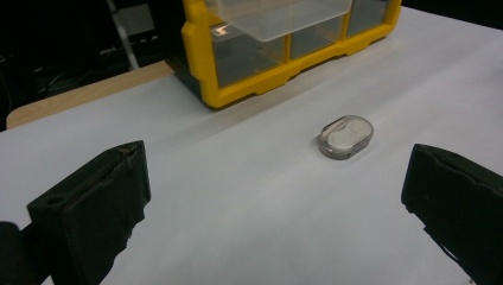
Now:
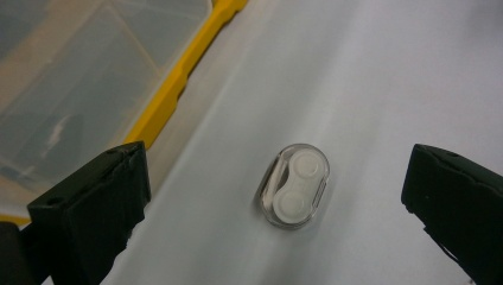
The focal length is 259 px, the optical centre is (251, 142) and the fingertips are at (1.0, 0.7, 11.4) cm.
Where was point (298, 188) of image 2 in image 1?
[348, 134]
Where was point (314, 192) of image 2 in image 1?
[358, 141]
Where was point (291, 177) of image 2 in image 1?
[346, 128]
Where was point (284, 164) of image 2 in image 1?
[345, 122]
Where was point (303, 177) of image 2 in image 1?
[353, 131]
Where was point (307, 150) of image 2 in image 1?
[363, 121]
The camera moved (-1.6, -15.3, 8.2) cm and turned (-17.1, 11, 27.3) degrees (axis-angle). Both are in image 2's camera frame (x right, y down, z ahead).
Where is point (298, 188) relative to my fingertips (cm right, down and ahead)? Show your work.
Same point in image 1: (348, 134)
Lens distortion: small
With the camera's turn undone = (348, 134) rotated by (17.1, -11, -27.3) degrees = (268, 24)
Shift in y = 24 − 188 = -164 px
Pixels from centre = 24 − 142 = -118 px
Depth = (focal length × move down − pixels from centre × move ahead) ÷ shift = (259 × (-15.3) − (-118) × 8.2) ÷ (-164) = (-3962.7 − (-967.6)) ÷ (-164) = -2995.1 ÷ (-164) = 18.3 cm
Right of the camera = (x − centre x) × depth ÷ focal length = (298 − 251) × 18.3 ÷ 259 = 3.3 cm
Down from the camera = (y − centre y) × depth ÷ focal length = (188 − 142) × 18.3 ÷ 259 = 3.3 cm
From the fingertips = (right, down, depth) − fingertips = (3.3, 3.3, 18.3) − (1.0, 0.7, 11.4) = (2.3, 2.6, 6.9) cm
Between the fingers? no
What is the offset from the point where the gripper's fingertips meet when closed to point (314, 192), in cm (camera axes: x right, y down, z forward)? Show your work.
Same point in image 1: (358, 141)
Lens distortion: small
With the camera's turn undone = (358, 141) rotated by (17.1, -11, -27.3) degrees = (280, 27)
Shift in y = 27 − 192 = -165 px
Pixels from centre = 27 − 142 = -115 px
Depth = (focal length × move down − pixels from centre × move ahead) ÷ shift = (259 × (-15.3) − (-115) × 8.2) ÷ (-165) = (-3962.7 − (-943)) ÷ (-165) = -3019.7 ÷ (-165) = 18.3 cm
Right of the camera = (x − centre x) × depth ÷ focal length = (314 − 251) × 18.3 ÷ 259 = 4.5 cm
Down from the camera = (y − centre y) × depth ÷ focal length = (192 − 142) × 18.3 ÷ 259 = 3.5 cm
From the fingertips = (right, down, depth) − fingertips = (4.5, 3.5, 18.3) − (1.0, 0.7, 11.4) = (3.5, 2.8, 6.9) cm
Between the fingers? no
